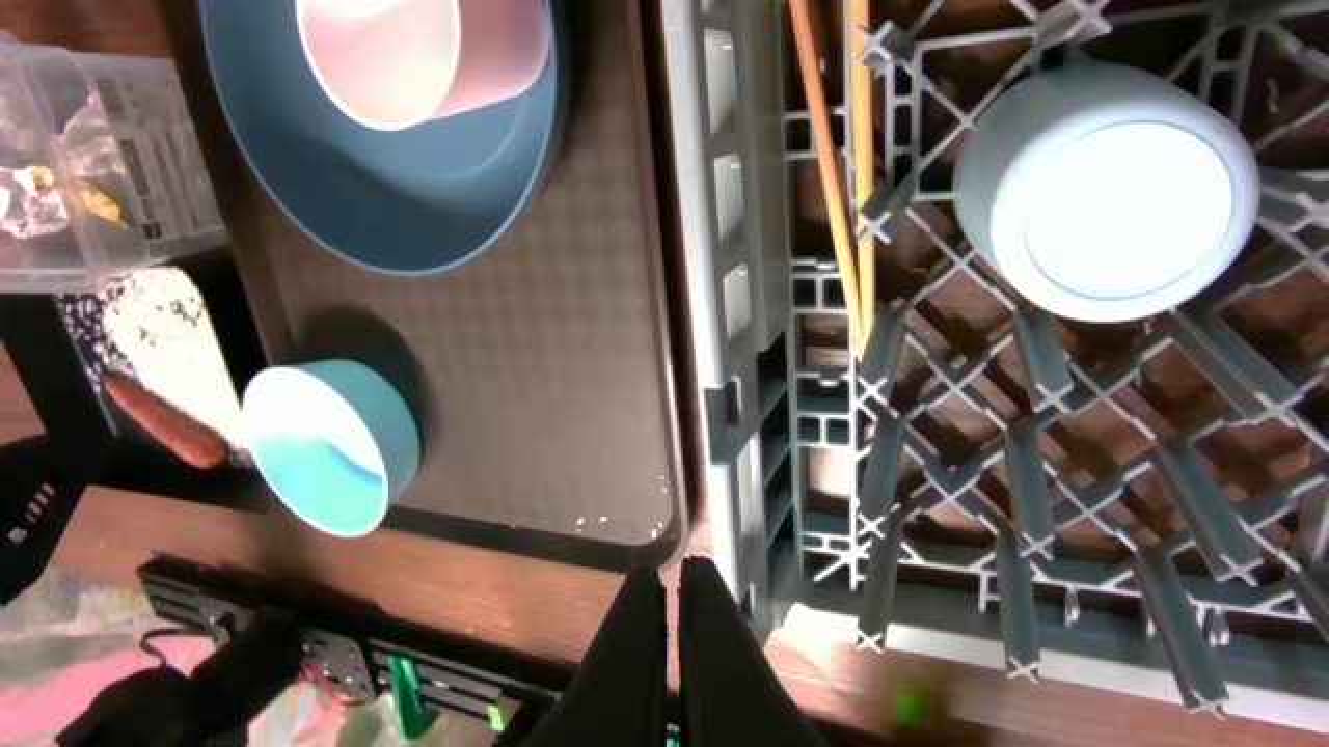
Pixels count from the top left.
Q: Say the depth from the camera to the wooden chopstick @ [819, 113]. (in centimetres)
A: 26.0
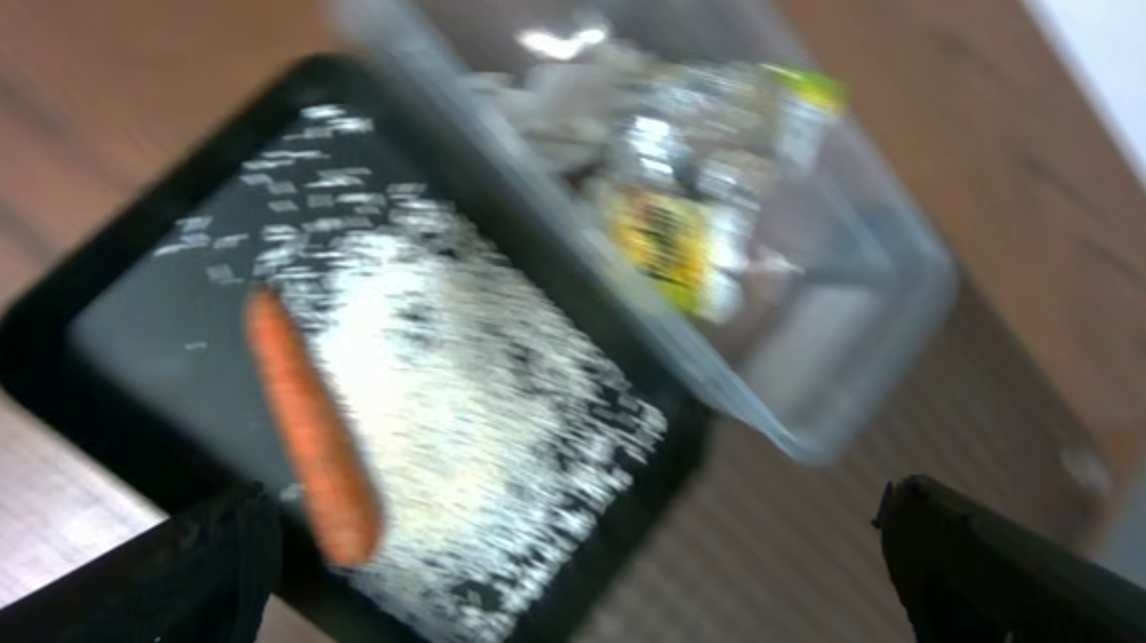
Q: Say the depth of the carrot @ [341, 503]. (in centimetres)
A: 28.5
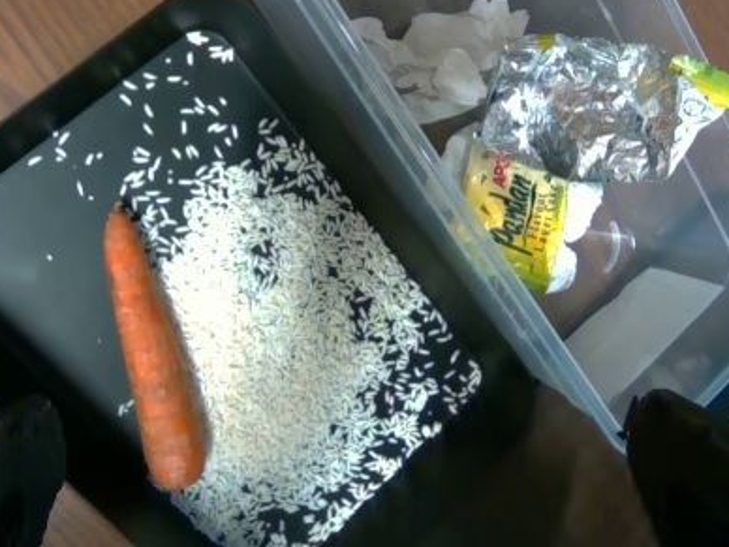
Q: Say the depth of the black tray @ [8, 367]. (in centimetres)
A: 27.3
